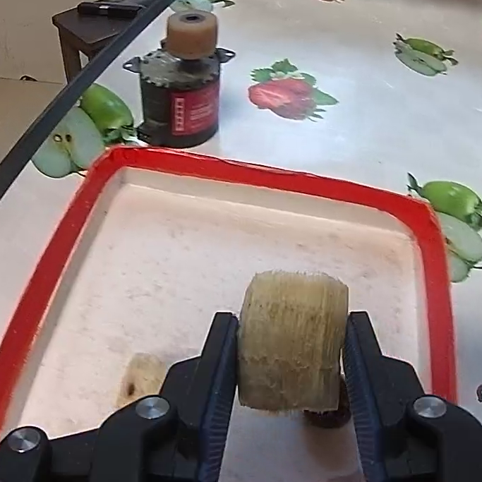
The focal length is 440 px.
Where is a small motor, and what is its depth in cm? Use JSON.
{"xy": [181, 89], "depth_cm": 26.7}
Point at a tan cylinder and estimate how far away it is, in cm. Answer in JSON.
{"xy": [293, 342], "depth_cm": 10.7}
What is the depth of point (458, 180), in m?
0.32
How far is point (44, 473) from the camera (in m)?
0.06
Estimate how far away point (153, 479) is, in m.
0.07
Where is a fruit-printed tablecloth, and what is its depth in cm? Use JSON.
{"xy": [382, 118], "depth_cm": 35.9}
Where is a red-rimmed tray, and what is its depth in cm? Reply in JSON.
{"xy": [43, 286], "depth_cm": 19.0}
